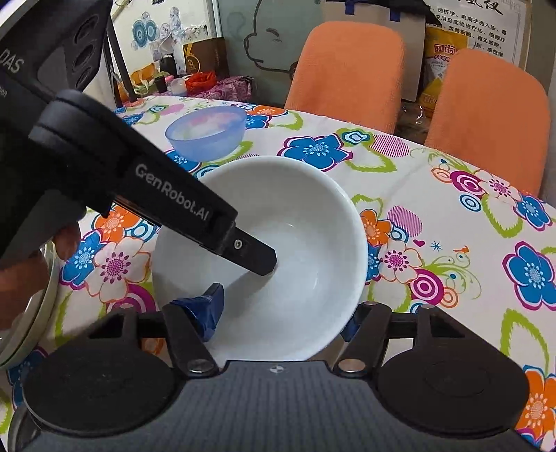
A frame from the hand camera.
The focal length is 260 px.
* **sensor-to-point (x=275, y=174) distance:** 0.132 meters
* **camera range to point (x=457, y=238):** 0.192 meters
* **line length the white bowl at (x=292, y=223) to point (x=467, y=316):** 0.146 meters
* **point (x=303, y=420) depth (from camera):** 0.039 meters
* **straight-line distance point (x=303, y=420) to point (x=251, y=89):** 1.636 meters
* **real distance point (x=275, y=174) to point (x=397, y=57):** 0.680 meters
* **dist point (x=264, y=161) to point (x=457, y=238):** 0.184 meters
